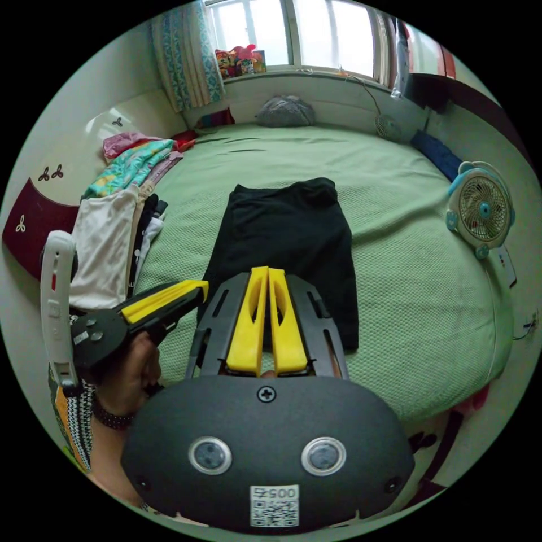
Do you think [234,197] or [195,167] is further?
[195,167]

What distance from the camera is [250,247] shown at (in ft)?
1.064

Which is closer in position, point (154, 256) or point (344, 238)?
point (344, 238)

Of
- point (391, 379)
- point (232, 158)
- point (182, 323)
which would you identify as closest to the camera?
point (391, 379)

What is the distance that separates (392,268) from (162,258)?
1.735 feet

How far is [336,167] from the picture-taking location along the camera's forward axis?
18.63 inches

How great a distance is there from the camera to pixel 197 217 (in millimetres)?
391

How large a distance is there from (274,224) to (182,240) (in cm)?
23.4

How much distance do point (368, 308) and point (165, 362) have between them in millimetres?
415

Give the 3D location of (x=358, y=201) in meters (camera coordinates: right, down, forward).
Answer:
(0.245, -0.204, 0.371)

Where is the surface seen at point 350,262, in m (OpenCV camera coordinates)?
(0.156, -0.025, 0.282)

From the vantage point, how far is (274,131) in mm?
766

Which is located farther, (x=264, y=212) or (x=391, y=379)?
(x=264, y=212)

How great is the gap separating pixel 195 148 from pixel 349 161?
2.996 feet

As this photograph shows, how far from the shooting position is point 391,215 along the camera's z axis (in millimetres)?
317

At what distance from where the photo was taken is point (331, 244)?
0.974 ft

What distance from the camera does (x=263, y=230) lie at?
0.344 metres

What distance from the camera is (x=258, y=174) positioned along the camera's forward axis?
18.51 inches

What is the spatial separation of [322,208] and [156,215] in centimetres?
47.4

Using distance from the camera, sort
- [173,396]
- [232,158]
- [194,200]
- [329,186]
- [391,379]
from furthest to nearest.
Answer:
1. [232,158]
2. [194,200]
3. [329,186]
4. [391,379]
5. [173,396]

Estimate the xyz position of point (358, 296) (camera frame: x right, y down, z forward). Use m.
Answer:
(0.162, 0.039, 0.264)

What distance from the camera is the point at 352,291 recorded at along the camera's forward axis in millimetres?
266

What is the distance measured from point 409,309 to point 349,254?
169 mm
